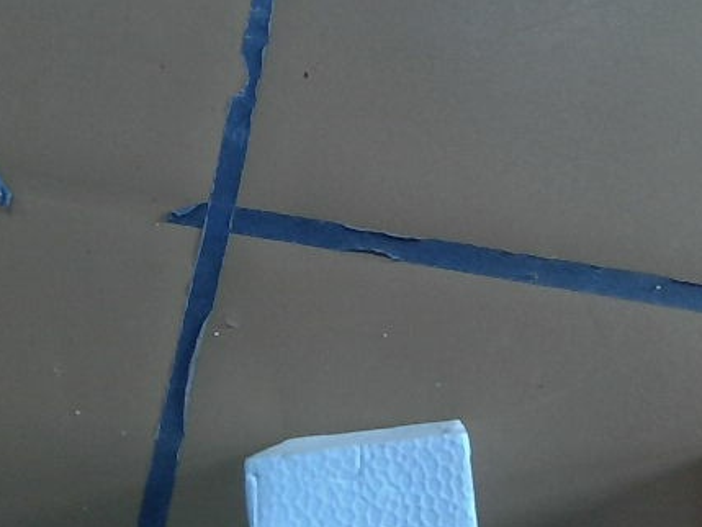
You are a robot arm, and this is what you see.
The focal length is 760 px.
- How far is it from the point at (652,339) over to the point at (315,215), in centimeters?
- approximately 12.3 cm
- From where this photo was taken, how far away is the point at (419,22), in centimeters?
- approximately 27.4 cm
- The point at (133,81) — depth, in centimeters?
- approximately 28.4 cm
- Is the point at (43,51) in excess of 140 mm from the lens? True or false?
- true
